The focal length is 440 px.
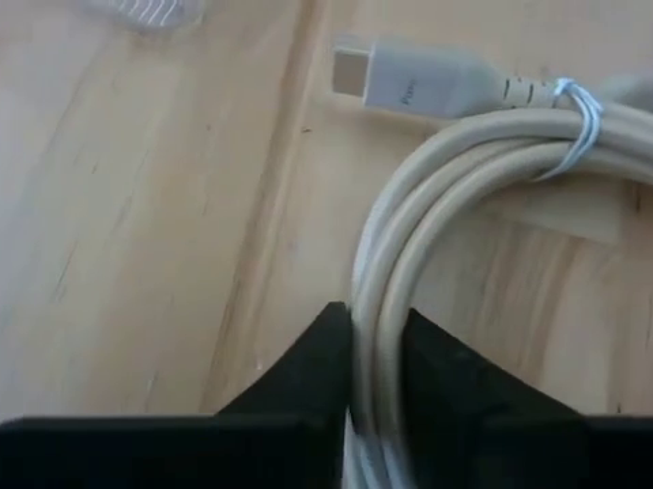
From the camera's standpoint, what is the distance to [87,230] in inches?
4.22

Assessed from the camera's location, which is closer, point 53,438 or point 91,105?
point 53,438

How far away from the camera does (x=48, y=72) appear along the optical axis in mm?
113

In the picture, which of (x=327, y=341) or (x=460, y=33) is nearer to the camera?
(x=327, y=341)

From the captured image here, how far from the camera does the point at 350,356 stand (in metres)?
0.086

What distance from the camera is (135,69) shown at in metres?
0.114

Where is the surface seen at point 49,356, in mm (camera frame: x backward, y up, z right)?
(-101, -26, -64)

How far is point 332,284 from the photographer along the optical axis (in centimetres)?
10.6

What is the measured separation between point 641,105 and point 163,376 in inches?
5.26

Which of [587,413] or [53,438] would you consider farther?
[587,413]

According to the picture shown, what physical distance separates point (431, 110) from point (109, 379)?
0.099 meters

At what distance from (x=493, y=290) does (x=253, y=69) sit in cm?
8.2

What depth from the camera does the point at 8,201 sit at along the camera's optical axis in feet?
0.353

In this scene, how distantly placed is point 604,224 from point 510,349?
0.135ft

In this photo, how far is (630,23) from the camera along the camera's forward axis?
4.80 inches

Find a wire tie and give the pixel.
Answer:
(593, 120)

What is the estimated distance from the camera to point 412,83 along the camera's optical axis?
106mm

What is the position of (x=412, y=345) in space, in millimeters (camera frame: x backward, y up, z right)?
(-84, -20, 17)

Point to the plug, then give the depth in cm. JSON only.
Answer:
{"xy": [416, 82], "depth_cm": 10.5}
